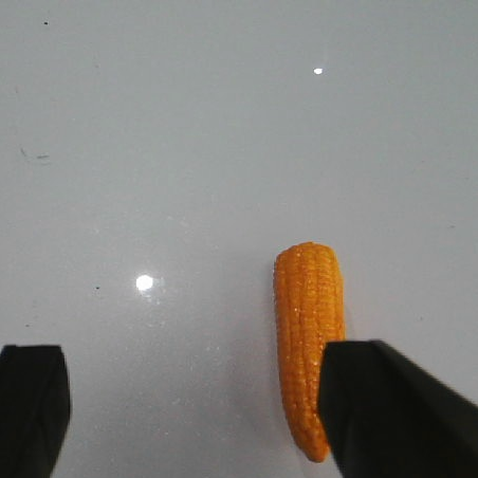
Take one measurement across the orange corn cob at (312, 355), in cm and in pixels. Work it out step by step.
True size ~ 13.5 cm
Opposite edges: (306, 242), (318, 462)
Size in the image = sqrt((318 - 306)**2 + (462 - 242)**2) = 220 px
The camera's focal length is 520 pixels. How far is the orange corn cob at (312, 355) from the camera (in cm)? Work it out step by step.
Depth = focal length * true size / size in the image = 520 * 13.5 / 220 = 31.9 cm
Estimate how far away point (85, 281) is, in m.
0.399
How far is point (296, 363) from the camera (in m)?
0.307
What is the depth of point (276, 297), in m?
0.343
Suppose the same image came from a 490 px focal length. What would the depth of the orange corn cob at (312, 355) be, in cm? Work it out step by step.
Depth = focal length * true size / size in the image = 490 * 13.5 / 220 = 30.1 cm
